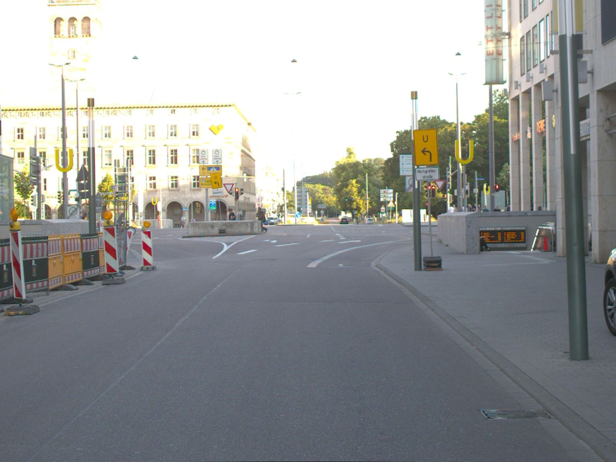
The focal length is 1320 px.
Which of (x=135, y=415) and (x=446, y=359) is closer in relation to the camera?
(x=135, y=415)

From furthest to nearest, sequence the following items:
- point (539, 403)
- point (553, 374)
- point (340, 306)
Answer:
1. point (340, 306)
2. point (553, 374)
3. point (539, 403)

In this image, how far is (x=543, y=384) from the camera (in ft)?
39.0

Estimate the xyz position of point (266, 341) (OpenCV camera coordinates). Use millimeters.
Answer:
(-498, 1328, 15933)

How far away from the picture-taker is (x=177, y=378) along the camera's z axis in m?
12.3

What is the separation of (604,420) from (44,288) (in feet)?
50.2

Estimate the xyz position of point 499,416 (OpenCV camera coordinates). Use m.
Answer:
(1.50, 1.44, 10.33)

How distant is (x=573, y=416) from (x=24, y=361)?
6536mm

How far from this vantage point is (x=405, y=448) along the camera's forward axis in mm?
8931

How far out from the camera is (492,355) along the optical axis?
1434cm

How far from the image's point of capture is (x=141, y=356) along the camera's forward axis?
1421 cm

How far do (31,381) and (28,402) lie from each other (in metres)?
1.46

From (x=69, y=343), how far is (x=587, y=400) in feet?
24.4

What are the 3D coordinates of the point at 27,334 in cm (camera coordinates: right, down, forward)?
(-371, 136, 1744)

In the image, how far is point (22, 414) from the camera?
10.2 meters

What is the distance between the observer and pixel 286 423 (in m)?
9.78

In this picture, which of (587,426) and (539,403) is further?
(539,403)

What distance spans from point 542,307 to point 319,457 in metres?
12.5

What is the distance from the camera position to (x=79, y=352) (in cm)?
1482

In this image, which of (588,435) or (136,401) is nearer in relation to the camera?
(588,435)

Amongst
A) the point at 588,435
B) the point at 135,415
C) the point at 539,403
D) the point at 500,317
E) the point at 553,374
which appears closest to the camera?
the point at 588,435

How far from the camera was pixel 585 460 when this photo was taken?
8.50 m

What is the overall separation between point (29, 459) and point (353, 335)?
352 inches
